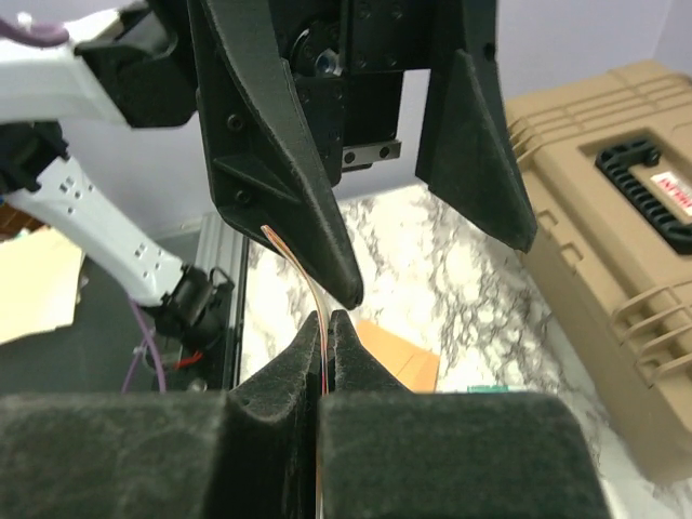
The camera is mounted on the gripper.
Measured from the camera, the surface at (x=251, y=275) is 73.5 centimeters away.
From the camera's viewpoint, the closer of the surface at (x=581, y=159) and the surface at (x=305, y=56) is the surface at (x=305, y=56).
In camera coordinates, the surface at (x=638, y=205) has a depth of 38.8 centimeters.
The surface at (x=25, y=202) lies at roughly 40.4 centimeters from the camera.
